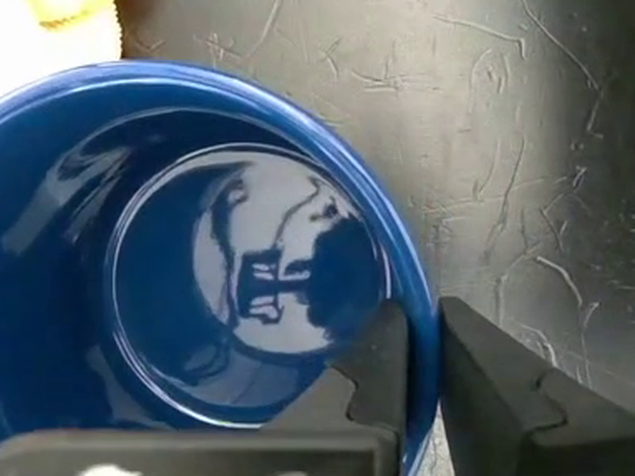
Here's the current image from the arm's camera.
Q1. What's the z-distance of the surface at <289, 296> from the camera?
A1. About 162 mm

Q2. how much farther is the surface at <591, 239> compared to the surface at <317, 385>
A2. About 104 mm

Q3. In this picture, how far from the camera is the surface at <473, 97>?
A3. About 175 mm

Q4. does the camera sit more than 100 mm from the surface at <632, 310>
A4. Yes

